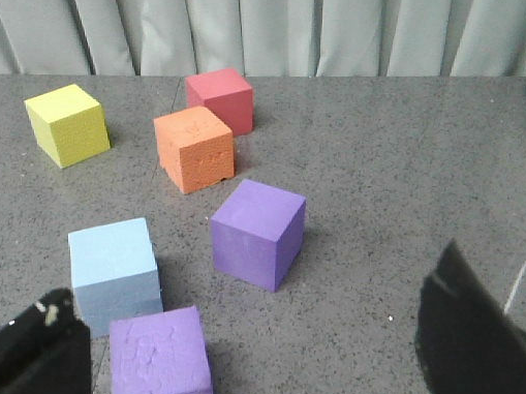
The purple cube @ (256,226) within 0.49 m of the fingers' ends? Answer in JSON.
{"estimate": true}
